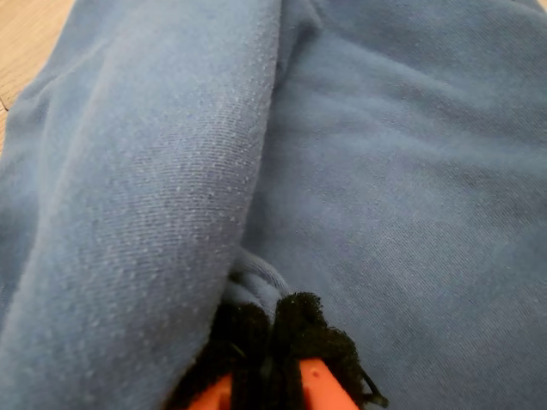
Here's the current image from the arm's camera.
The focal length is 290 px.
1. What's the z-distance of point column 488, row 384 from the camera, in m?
around 0.089 m
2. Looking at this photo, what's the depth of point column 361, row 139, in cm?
around 11.2 cm
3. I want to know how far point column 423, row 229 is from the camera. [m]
around 0.102 m
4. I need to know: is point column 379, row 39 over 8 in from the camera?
no
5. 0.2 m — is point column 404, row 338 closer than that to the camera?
yes
